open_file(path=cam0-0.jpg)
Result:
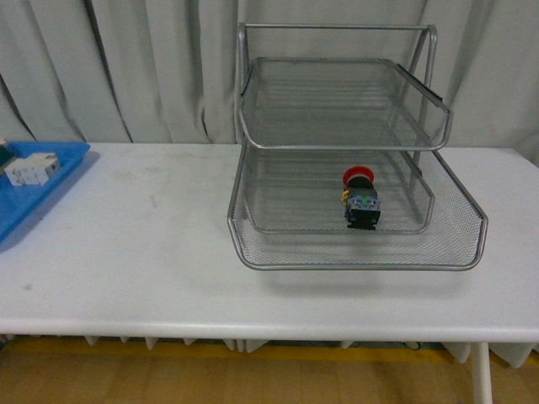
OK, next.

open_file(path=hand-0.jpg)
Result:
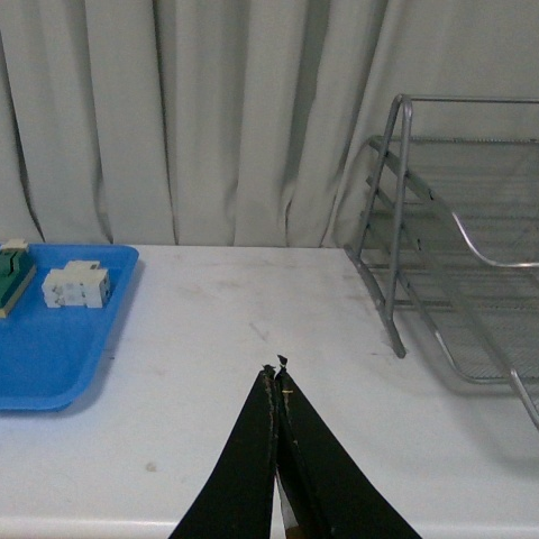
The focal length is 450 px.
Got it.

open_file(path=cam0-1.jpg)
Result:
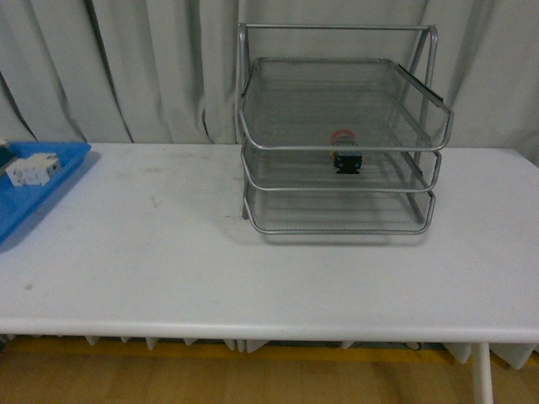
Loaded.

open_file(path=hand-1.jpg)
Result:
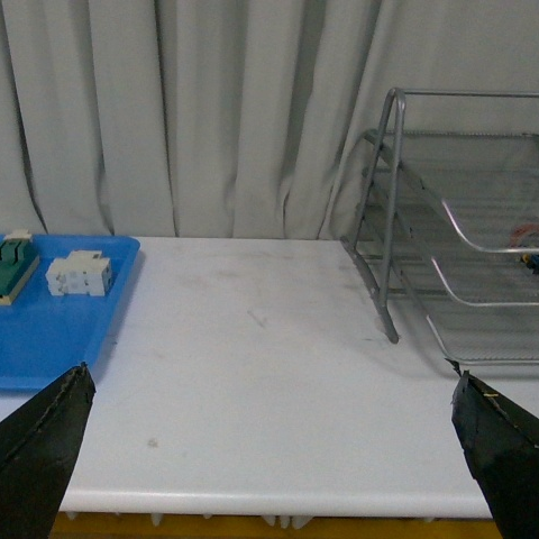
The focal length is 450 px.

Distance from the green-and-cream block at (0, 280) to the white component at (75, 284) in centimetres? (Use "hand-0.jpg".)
10.4 centimeters

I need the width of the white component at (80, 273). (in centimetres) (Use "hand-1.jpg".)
8.3 centimeters

